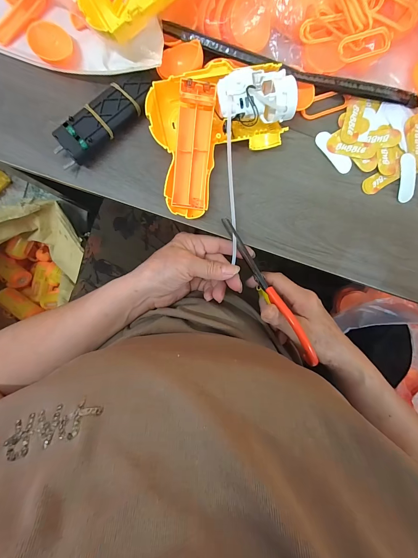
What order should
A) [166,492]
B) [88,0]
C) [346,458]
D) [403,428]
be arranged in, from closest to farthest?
[166,492]
[346,458]
[88,0]
[403,428]

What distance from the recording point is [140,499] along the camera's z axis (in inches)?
5.04

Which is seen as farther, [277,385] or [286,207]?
[286,207]

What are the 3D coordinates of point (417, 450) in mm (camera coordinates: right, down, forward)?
(205, 168, 257)

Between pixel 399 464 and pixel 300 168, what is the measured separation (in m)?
0.264

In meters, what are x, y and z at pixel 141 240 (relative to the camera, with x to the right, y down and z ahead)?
(-0.097, -0.055, 0.377)

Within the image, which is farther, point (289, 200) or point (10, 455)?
point (289, 200)

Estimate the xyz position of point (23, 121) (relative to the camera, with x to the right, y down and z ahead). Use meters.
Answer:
(-0.184, -0.156, 0.259)

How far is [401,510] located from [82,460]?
175mm

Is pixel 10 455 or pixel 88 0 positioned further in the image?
pixel 88 0

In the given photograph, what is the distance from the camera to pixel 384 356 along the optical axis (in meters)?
0.501

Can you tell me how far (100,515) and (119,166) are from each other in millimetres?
275

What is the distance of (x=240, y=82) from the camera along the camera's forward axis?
9.24 inches

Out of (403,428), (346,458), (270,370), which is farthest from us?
(403,428)

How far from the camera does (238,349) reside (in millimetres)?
218

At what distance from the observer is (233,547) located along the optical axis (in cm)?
11.9

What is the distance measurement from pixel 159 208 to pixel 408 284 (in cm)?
29.7

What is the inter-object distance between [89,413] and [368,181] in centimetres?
34.2

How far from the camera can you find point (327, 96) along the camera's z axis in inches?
11.09

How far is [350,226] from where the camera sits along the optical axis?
29.3cm

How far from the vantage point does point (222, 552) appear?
0.118 meters

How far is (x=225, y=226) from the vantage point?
0.284 metres

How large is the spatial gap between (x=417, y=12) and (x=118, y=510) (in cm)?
44.2
